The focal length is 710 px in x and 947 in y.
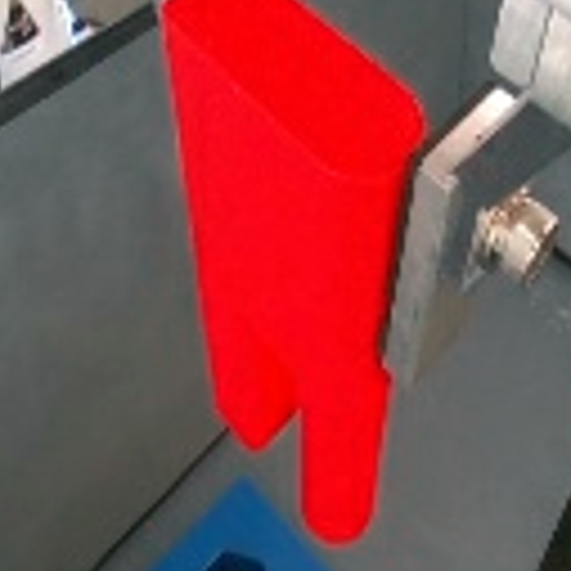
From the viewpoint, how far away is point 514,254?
0.113 metres

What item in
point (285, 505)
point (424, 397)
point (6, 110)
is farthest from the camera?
point (424, 397)

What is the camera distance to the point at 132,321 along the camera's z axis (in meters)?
0.471

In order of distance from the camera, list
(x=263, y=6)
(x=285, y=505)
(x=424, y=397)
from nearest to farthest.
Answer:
(x=263, y=6), (x=285, y=505), (x=424, y=397)

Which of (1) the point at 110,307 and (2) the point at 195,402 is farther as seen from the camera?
(2) the point at 195,402

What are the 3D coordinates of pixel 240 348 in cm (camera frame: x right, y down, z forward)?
(-1.1, 1.2, 17.2)

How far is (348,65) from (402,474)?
399 mm

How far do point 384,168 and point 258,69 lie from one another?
0.027m

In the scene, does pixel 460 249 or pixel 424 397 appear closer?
pixel 460 249

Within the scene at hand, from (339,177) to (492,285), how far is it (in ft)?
1.706

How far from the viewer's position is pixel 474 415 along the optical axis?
20.66 inches

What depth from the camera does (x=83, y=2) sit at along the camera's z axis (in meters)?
0.885

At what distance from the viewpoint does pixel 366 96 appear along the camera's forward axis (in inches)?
4.72

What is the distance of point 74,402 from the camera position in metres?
0.443

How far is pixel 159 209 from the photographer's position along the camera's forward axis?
48.9 cm

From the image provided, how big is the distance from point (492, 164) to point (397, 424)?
422 millimetres

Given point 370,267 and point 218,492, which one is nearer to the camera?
point 370,267

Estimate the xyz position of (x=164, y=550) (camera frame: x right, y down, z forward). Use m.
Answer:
(-0.081, 0.132, 0.456)

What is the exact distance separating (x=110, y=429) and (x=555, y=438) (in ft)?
1.045

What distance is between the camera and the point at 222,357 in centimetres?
18.1

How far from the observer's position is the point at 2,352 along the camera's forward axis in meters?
0.420

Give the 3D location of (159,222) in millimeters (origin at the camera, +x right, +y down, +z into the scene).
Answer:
(-87, -32, 488)

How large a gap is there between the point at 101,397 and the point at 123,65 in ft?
0.554
